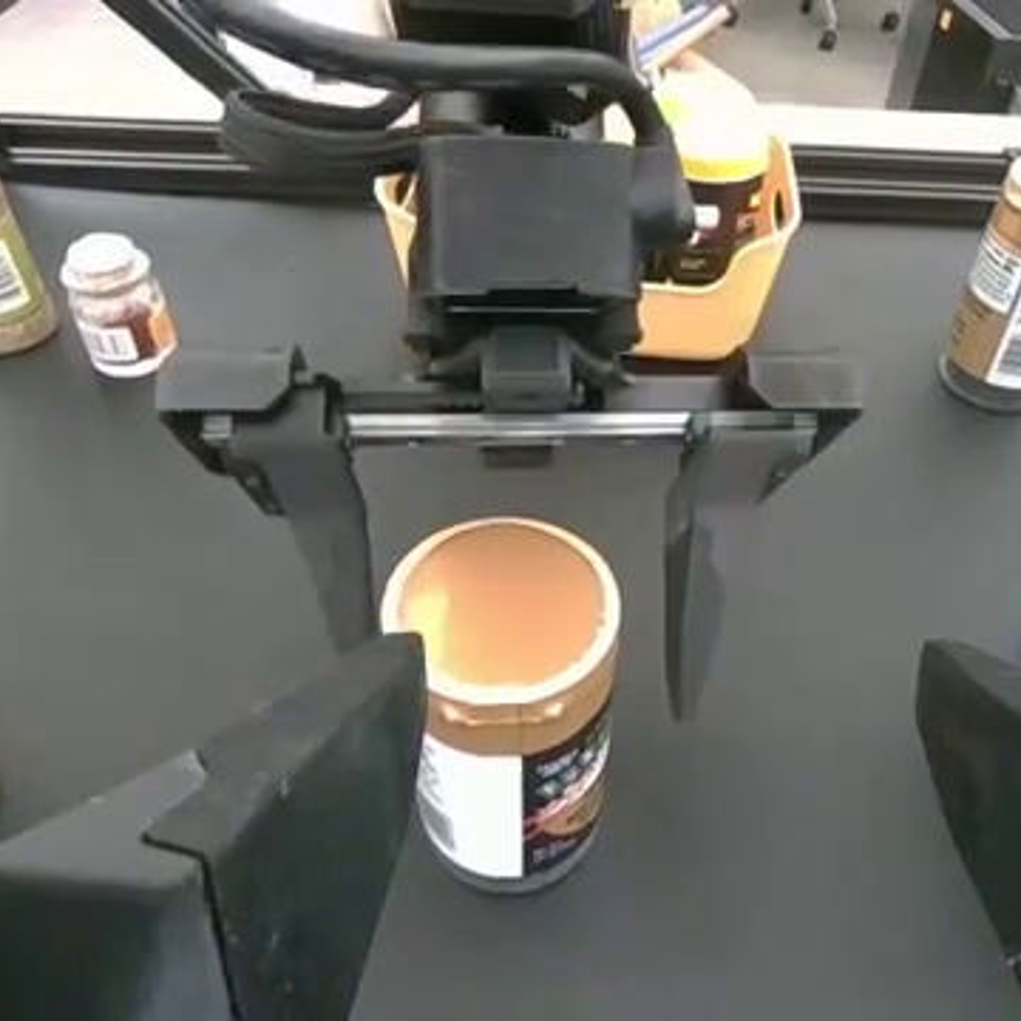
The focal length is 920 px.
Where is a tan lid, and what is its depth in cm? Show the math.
Pixel: (506, 594)
Opposite edges: (381, 612), (619, 612)
Apparent span = 619 - 381 = 238 px
Physical span ~ 5.7 cm
Depth = focal length * physical span / apparent span = 920 * 5.7 / 238 = 22.0 cm
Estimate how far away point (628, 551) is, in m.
0.388
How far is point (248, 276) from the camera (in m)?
0.515
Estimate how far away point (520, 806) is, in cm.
23.9
